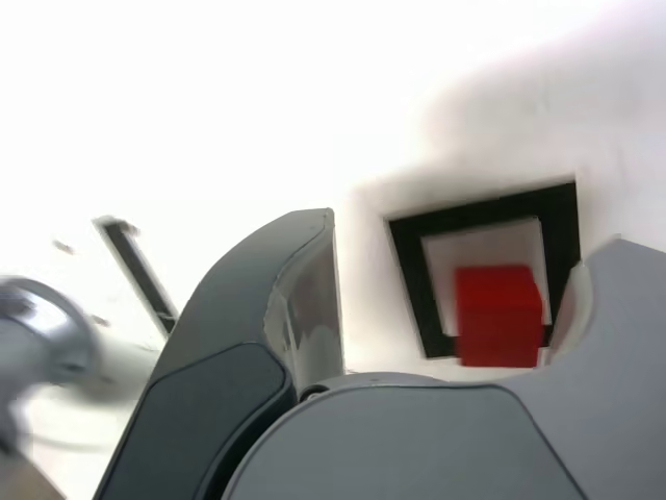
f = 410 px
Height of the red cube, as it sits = 1.5 in
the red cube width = 1.6 in
